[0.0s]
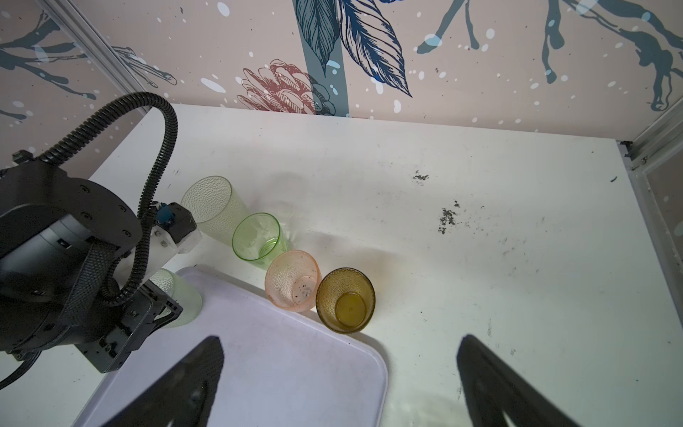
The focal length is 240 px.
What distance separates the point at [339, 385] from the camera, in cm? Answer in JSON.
{"answer_cm": 31.4}

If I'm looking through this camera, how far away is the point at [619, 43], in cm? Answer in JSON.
{"answer_cm": 35.1}

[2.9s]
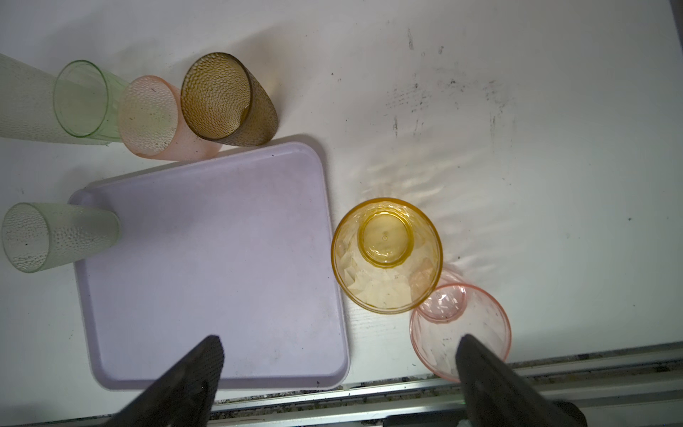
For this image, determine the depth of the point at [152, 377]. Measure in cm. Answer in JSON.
{"answer_cm": 33.6}

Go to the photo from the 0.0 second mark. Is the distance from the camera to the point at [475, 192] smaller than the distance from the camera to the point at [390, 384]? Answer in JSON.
{"answer": false}

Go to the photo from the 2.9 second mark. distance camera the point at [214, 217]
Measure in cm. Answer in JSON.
{"answer_cm": 30.6}

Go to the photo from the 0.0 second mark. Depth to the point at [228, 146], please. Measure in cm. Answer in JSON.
{"answer_cm": 57.6}

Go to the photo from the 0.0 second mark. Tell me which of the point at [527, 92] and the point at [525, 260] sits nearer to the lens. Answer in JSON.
{"answer": "point at [525, 260]"}

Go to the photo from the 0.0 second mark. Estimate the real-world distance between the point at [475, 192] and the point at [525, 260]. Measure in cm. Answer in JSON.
{"answer_cm": 12.5}

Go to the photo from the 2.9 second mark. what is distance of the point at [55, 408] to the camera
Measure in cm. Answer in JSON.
{"answer_cm": 37.8}

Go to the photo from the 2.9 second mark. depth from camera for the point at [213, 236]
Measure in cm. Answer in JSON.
{"answer_cm": 30.7}

